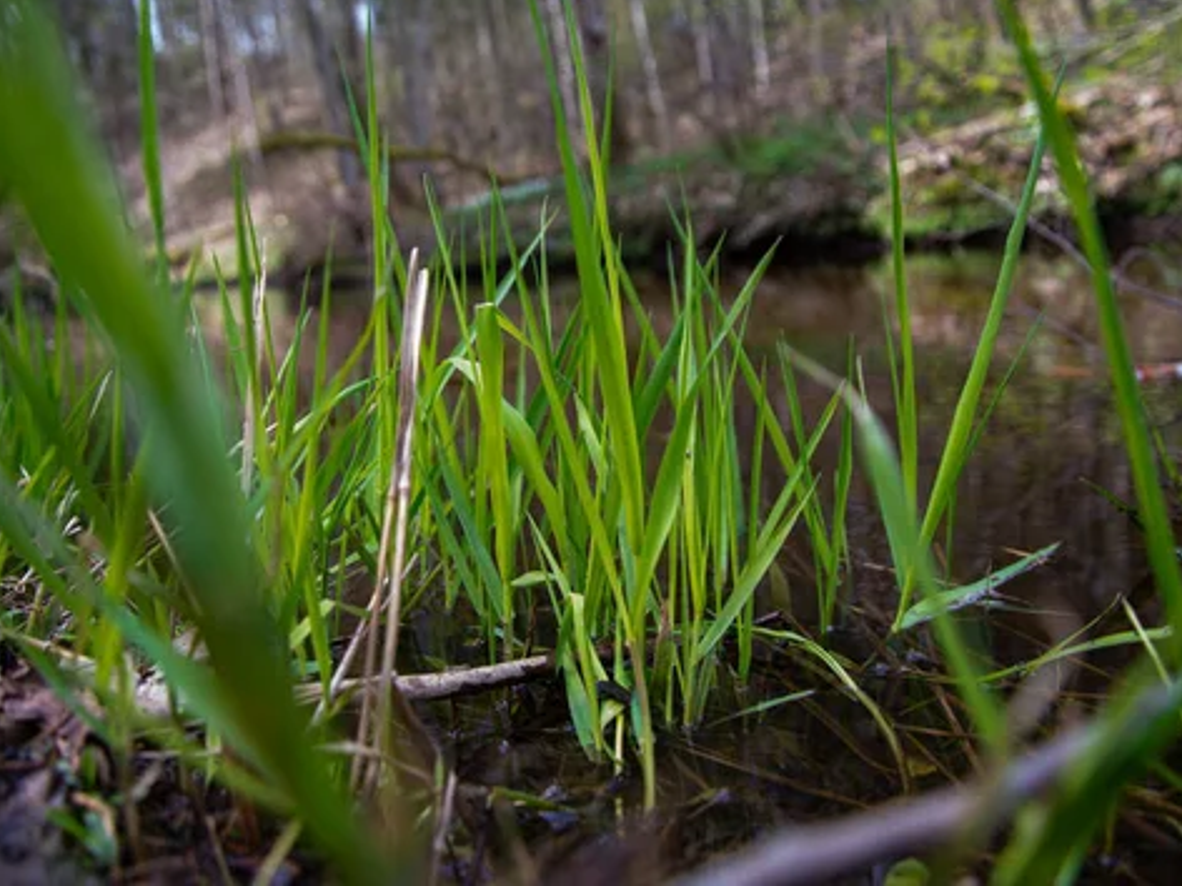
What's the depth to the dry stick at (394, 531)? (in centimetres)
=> Approx. 48.3 cm
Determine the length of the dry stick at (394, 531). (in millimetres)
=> Approx. 240 mm
